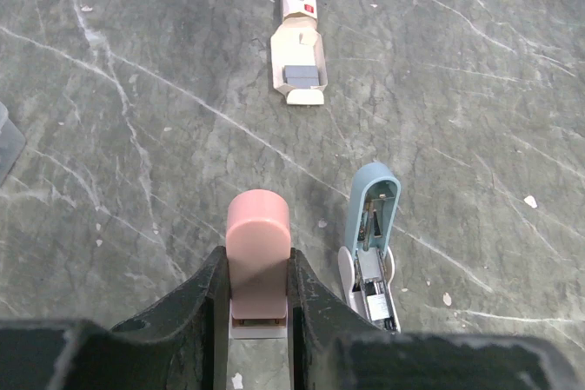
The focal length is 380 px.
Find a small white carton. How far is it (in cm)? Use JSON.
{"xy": [298, 54], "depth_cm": 30.7}
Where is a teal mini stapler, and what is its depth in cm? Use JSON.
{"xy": [364, 254], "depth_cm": 22.7}
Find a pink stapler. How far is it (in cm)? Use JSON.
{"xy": [259, 234], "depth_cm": 12.2}
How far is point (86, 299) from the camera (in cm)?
22.4
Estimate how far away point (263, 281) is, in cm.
13.2
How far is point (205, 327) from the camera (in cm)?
8.5
